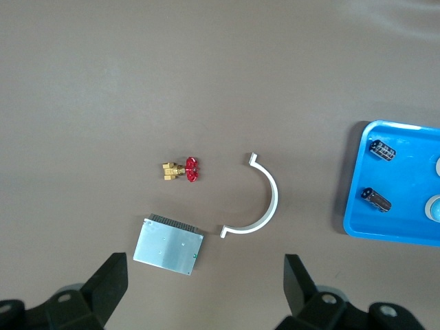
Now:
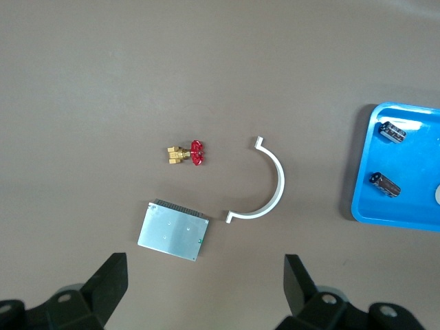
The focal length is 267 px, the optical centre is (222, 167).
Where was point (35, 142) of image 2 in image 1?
[30, 158]
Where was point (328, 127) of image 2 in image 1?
[321, 143]
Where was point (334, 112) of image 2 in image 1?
[327, 129]
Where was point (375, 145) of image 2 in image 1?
[366, 161]
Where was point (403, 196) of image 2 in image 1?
[394, 210]
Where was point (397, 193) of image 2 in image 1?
[388, 208]
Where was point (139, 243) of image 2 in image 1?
[134, 258]
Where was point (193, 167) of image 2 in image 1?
[188, 183]
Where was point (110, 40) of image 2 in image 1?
[105, 57]
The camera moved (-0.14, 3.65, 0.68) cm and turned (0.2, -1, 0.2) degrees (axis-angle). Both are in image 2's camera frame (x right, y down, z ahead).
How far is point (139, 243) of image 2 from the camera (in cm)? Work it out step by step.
Same point in image 1: (134, 258)
Lens distortion: small
Without the rotation = (134, 258) rotated by (-0.2, 1, -0.2) degrees = (139, 259)
Parallax in y = 259 - 243 = 16 px
Pixels from centre = 259 - 167 = 92 px
Depth = (focal length · move down - pixels from centre · move ahead) / parallax = (267 · 3.65 - 92 · 0.68) / 16 = (974.55 - 62.56) / 16 = 911.99 / 16 = 57.0 cm
